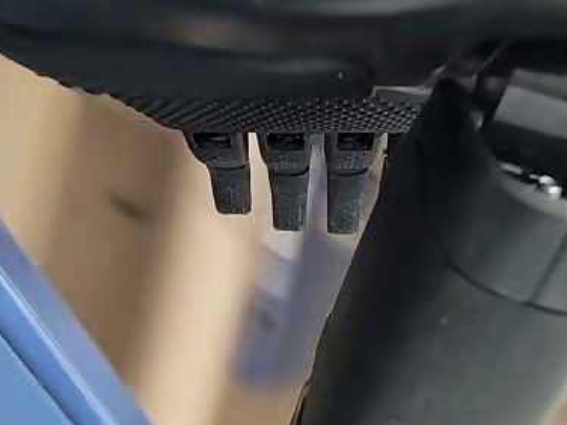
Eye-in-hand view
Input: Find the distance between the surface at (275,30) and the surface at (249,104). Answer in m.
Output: Roughly 0.037 m
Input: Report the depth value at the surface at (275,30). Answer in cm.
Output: Roughly 5.0 cm
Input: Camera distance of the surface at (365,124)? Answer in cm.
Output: Roughly 9.8 cm
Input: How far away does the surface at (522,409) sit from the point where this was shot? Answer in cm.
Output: Roughly 6.0 cm
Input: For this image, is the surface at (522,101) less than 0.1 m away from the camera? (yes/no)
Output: Yes
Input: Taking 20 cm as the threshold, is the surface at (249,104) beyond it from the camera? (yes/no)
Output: No
